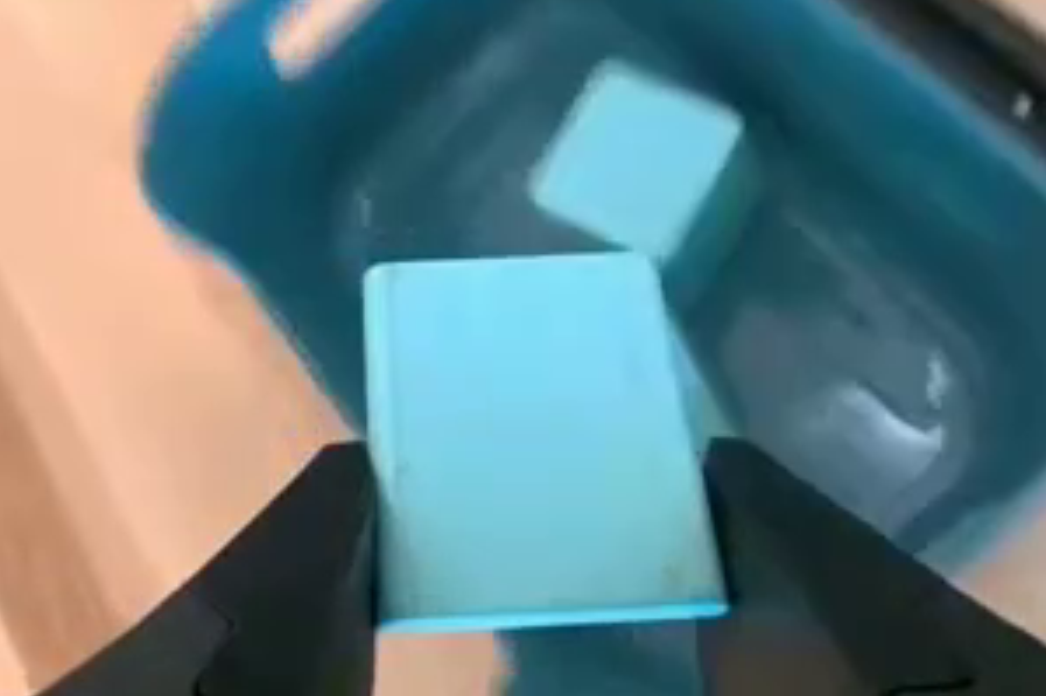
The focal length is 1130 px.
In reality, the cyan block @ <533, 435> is 2.8 cm wide.
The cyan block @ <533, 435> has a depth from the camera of 9.7 cm.
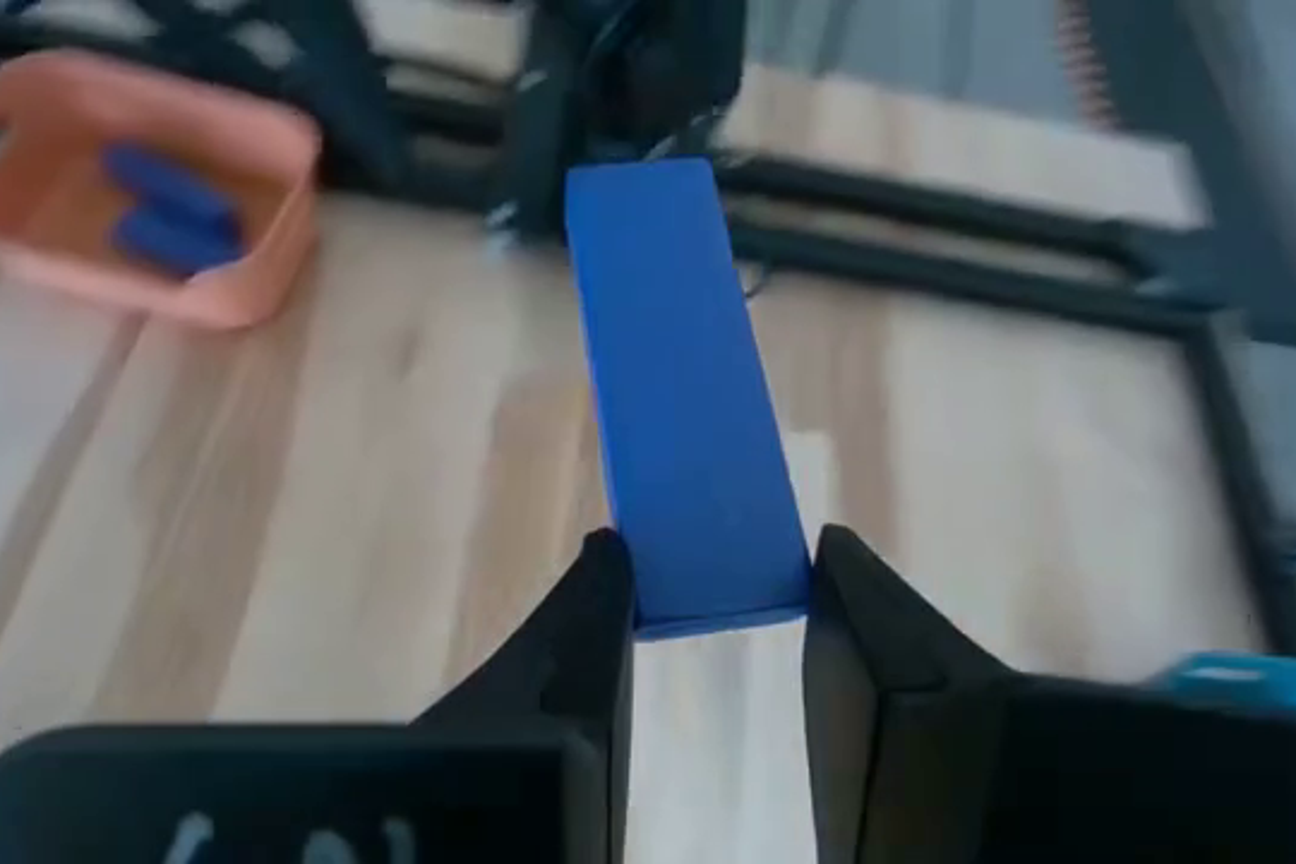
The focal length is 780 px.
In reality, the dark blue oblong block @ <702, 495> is 2.6 cm wide.
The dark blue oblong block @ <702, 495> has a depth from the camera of 11.0 cm.
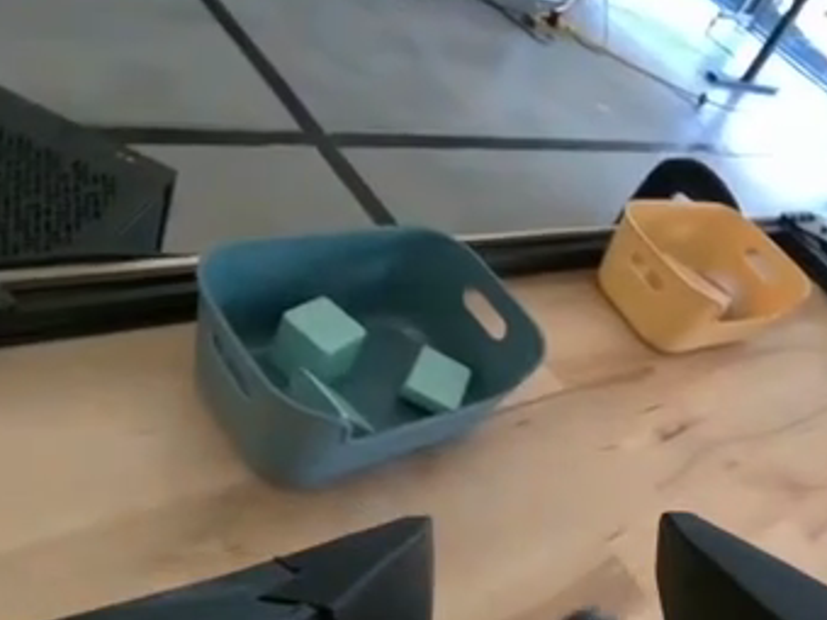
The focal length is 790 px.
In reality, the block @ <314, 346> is 3.9 cm wide.
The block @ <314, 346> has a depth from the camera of 36.4 cm.
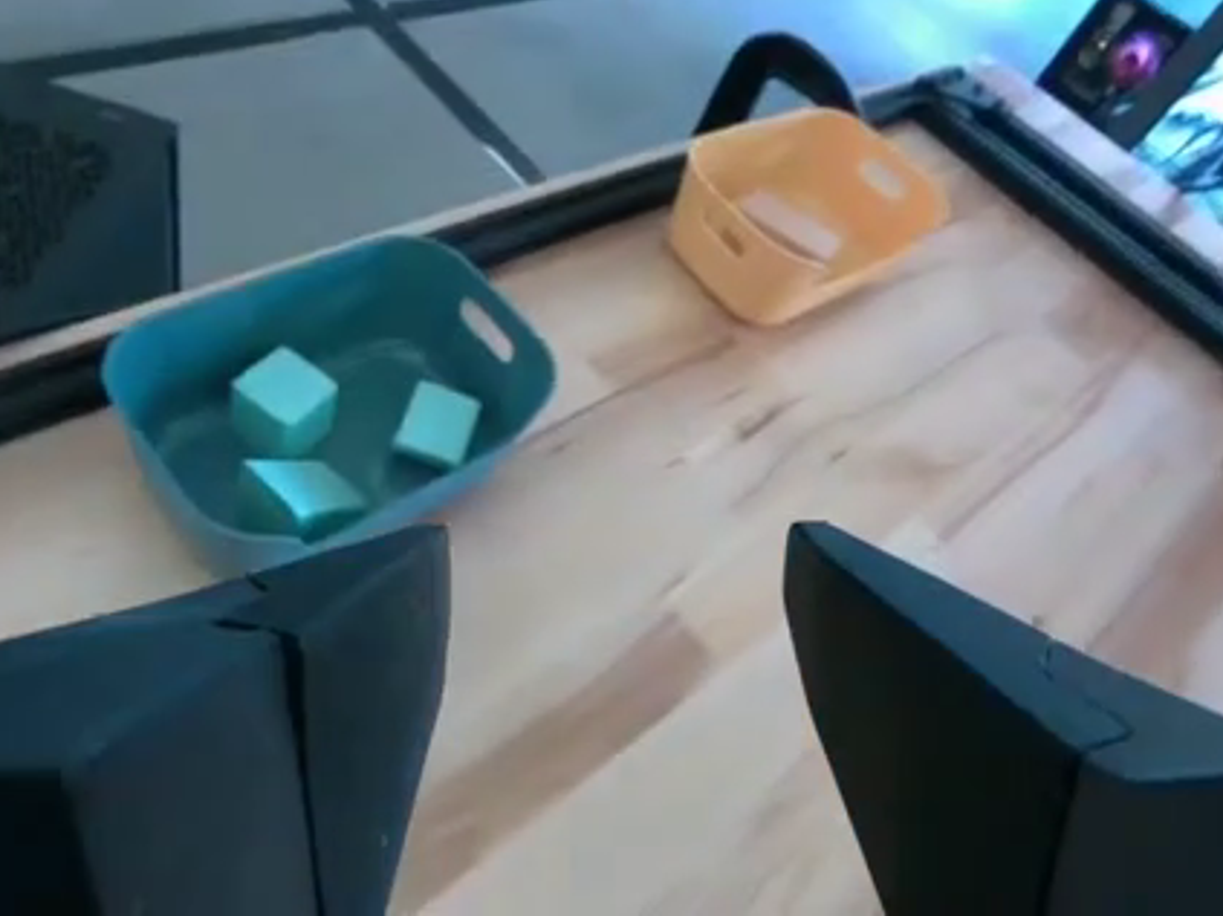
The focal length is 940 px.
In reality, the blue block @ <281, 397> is 4.0 cm wide.
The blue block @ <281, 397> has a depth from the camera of 36.5 cm.
